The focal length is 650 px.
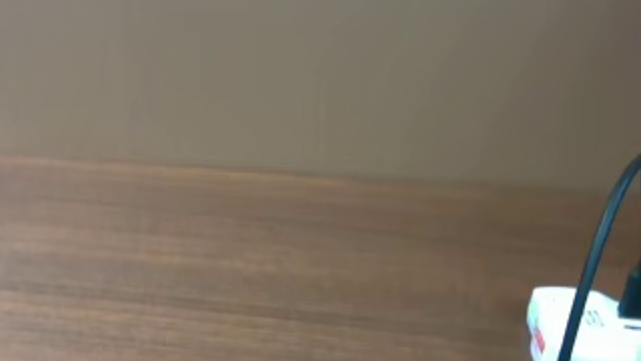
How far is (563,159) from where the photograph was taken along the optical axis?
630mm

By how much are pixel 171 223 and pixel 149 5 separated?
20.4cm

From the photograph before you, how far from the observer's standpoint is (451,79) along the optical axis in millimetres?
602

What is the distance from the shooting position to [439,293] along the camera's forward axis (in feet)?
1.522

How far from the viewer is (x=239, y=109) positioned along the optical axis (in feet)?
2.045

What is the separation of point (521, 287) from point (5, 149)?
514 mm

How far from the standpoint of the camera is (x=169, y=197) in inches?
22.81

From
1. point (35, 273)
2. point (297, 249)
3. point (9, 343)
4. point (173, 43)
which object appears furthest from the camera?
point (173, 43)

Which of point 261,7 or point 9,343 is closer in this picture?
point 9,343

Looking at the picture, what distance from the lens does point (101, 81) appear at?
2.028 ft

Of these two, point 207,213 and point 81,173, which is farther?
point 81,173

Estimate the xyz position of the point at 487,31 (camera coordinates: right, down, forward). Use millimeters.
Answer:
(146, -131, 583)

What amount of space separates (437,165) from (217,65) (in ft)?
0.760

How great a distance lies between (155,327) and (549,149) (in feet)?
1.338

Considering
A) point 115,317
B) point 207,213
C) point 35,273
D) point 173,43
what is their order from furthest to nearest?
point 173,43 → point 207,213 → point 35,273 → point 115,317

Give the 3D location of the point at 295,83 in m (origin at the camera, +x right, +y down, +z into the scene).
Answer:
(-0.024, -0.091, 0.610)

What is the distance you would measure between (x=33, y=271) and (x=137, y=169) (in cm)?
19.1

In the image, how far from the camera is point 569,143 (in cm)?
62.3

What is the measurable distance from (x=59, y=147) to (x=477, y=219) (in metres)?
0.415

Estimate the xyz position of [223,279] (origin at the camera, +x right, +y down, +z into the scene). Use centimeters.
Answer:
(-7.0, 7.1, 46.4)

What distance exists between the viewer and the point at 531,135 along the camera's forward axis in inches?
24.47

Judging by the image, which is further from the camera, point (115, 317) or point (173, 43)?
point (173, 43)

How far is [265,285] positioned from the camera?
18.18 inches
